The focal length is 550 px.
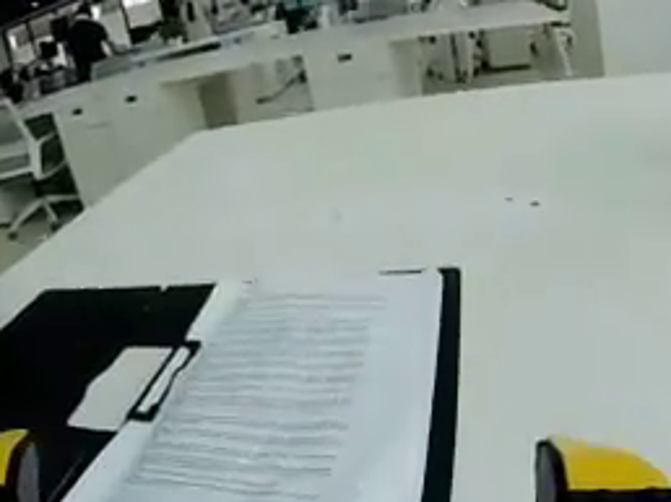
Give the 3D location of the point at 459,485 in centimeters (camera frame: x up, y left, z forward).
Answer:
(-13.2, -7.2, 28.6)

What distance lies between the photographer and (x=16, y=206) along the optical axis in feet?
9.974

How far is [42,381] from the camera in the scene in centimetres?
44.4

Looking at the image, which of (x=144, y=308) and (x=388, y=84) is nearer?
(x=144, y=308)

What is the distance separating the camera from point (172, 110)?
2.624 m

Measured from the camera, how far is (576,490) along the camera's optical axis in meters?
0.117

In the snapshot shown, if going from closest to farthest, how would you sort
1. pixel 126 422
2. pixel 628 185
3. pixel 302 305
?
pixel 126 422 < pixel 302 305 < pixel 628 185

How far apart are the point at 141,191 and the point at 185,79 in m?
1.885

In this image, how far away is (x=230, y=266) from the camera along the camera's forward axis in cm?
58.5

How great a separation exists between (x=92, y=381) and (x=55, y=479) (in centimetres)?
11.8

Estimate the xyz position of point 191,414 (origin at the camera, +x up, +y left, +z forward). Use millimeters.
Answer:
(-117, 99, 366)

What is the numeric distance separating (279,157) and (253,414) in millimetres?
623

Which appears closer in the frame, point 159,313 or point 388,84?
point 159,313

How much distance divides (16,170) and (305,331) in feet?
9.965

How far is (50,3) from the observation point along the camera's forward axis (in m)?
4.972

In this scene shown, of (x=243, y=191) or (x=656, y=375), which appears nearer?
(x=656, y=375)

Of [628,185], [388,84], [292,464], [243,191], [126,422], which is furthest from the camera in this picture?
[388,84]

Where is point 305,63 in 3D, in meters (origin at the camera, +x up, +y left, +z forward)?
(0.859, 0.128, 2.422)

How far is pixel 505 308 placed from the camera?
0.425 meters

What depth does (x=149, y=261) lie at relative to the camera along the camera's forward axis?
2.095ft

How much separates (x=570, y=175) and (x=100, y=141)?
258.0 cm

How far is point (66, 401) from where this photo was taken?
41.1 cm

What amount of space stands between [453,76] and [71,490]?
4632mm
